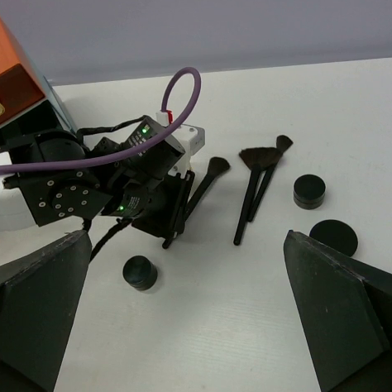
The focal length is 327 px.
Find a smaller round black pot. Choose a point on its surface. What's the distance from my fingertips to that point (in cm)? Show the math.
Where the fingertips would meet: pixel (185, 238), depth ≈ 14.9 cm
Smaller round black pot: pixel (140, 273), depth ≈ 47.4 cm
Forward = object depth - fingertip depth = 47.4 - 14.9 = 32.5 cm
Right of the fingertips ≈ -6.5 cm
Down from the fingertips ≈ 9.7 cm
Total distance = √(forward² + right² + down²) = √(32.5² + (-6.5)² + 9.7²) = 34.5 cm
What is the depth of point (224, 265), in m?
0.483
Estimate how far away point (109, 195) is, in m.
0.313
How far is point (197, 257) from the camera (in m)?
0.500
